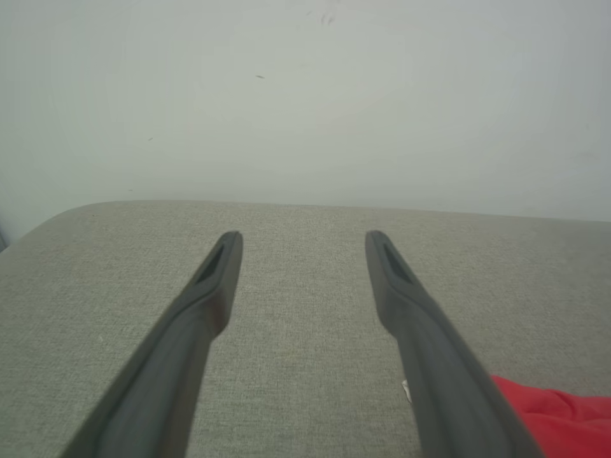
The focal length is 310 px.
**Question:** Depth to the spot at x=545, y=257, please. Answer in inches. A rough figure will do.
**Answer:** 14in

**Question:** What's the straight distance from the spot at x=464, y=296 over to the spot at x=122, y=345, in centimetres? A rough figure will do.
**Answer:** 31cm

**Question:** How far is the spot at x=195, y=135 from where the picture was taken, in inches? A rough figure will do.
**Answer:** 23in

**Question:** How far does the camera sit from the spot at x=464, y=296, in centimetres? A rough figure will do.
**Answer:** 30cm

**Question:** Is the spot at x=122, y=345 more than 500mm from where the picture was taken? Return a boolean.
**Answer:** false

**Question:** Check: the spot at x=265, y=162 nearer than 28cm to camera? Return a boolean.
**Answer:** false

